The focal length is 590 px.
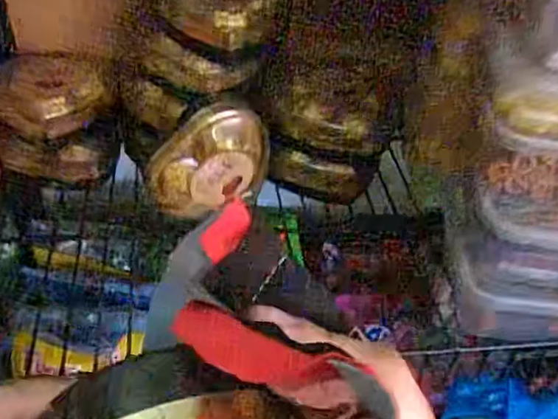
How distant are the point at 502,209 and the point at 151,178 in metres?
0.236

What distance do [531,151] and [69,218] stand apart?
32.4 centimetres

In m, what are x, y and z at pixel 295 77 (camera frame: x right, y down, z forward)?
(0.013, -0.102, 0.455)

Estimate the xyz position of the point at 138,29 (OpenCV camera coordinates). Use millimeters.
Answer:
(-104, -133, 440)

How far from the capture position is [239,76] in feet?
1.417

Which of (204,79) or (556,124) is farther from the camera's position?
(204,79)

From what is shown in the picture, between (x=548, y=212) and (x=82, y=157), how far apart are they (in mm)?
326

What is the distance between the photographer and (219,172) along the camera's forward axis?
42.5 cm

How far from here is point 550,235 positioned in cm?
34.9

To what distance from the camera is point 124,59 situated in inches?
17.64

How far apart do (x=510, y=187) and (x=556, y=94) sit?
0.191 feet

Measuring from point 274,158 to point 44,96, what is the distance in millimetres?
180

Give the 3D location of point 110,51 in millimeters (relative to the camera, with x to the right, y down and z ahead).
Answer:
(-128, -120, 449)

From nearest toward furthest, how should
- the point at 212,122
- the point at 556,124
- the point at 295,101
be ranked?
the point at 556,124, the point at 212,122, the point at 295,101

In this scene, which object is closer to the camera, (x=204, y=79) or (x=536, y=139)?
(x=536, y=139)

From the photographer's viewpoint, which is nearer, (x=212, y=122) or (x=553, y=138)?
(x=553, y=138)

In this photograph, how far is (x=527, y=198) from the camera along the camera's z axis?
1.106 feet

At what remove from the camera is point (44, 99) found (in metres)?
0.438

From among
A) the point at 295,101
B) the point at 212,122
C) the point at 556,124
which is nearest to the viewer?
the point at 556,124

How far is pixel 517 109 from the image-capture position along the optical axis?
0.306 meters

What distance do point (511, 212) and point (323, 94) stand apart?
0.178m

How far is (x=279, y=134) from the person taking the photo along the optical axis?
470 millimetres

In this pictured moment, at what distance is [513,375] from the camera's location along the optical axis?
0.480 meters
